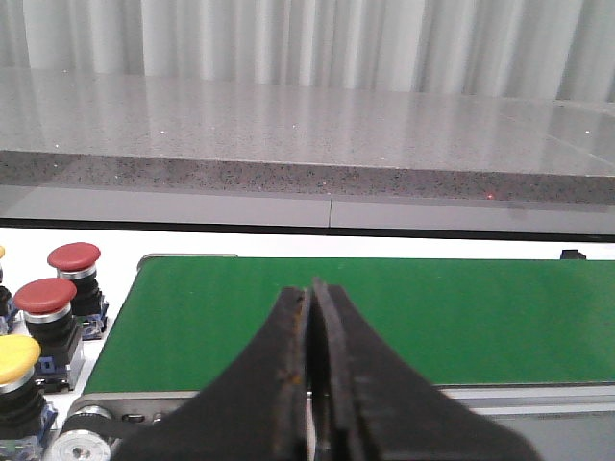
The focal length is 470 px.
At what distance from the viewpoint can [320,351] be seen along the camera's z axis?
9.5cm

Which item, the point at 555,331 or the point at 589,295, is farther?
the point at 589,295

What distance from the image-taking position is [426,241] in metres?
0.613

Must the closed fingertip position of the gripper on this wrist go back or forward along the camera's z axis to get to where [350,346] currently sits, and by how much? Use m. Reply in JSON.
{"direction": "back", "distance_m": 0.035}

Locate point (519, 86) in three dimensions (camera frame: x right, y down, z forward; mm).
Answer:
(471, -278, 1066)

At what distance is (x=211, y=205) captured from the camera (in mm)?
587

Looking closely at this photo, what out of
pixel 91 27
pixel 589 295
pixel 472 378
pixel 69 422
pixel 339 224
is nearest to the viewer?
pixel 69 422

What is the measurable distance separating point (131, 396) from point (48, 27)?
970mm

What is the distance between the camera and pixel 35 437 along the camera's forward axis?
0.935 ft

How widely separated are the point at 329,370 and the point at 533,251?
0.596 meters

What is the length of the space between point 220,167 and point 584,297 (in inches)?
15.33

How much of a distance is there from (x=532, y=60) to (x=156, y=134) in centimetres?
83.5

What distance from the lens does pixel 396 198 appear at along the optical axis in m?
0.596

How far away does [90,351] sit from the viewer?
38.7cm

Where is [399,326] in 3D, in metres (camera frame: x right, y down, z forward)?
(0.063, 0.080, 0.329)

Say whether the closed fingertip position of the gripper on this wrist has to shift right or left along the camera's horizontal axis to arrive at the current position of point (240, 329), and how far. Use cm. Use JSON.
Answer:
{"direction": "left", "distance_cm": 4.4}

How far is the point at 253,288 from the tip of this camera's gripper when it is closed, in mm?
249

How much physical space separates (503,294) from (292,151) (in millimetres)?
330

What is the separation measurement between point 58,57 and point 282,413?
113.6 centimetres

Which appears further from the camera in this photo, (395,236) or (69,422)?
(395,236)

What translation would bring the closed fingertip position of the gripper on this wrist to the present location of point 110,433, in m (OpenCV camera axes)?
(-0.098, 0.077, 0.121)

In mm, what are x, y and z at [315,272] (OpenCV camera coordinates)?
(6, 50, 388)

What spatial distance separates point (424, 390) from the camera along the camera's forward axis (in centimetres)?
6.8

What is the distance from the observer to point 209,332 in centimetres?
31.0

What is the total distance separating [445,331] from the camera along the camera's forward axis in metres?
0.325

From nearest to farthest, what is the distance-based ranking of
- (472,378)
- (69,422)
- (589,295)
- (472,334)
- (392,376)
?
(392,376)
(69,422)
(472,378)
(472,334)
(589,295)

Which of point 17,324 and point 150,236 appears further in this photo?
point 150,236
